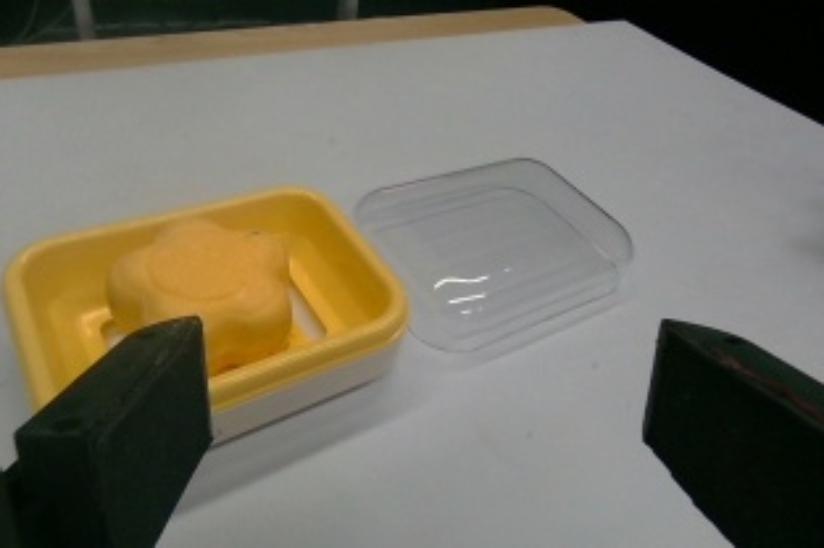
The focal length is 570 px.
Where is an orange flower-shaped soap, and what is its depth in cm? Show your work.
Pixel: (201, 283)
Edge pixels: (114, 328), (291, 268)
Size in the image = √((291 - 114)² + (328 - 268)²) = 187 px
Actual size ≈ 6.5 cm
Distance from the camera = focal length × actual size / size in the image = 570 × 6.5 / 187 = 19.8 cm
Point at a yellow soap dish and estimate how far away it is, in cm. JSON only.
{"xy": [367, 283], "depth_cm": 22.8}
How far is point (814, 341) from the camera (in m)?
0.29
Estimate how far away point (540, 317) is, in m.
0.27
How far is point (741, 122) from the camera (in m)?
0.47
